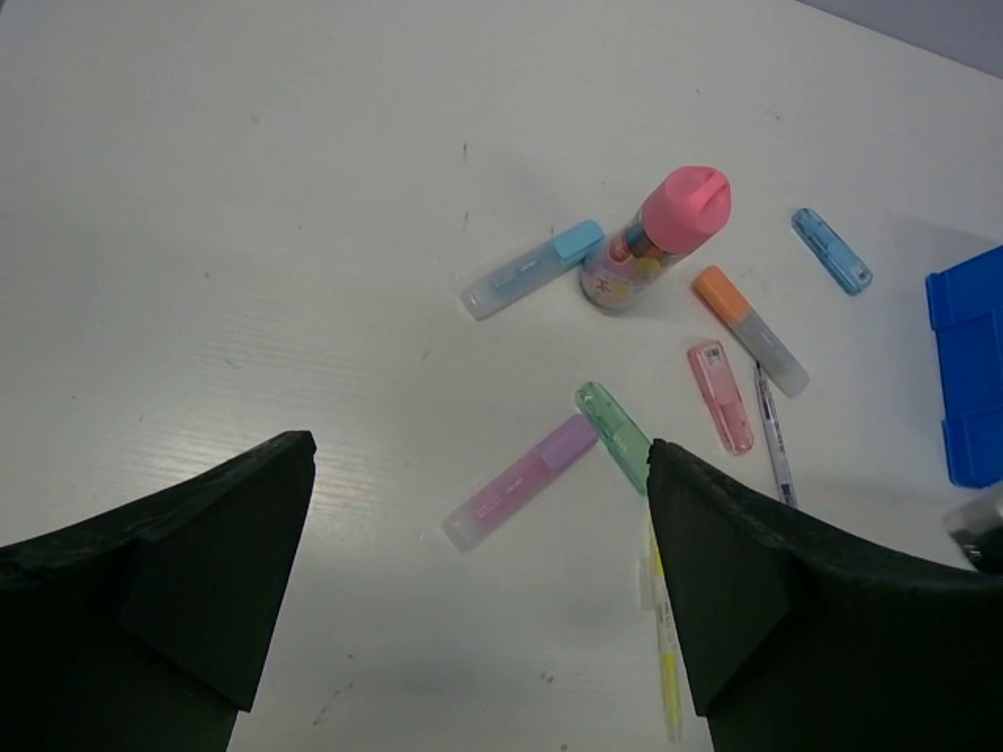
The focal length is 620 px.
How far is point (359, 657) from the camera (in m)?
0.344
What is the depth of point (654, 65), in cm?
51.5
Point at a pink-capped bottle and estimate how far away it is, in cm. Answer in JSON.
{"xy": [687, 210], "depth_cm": 32.6}
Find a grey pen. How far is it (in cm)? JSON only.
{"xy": [771, 426], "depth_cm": 45.6}
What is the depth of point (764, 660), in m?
0.082
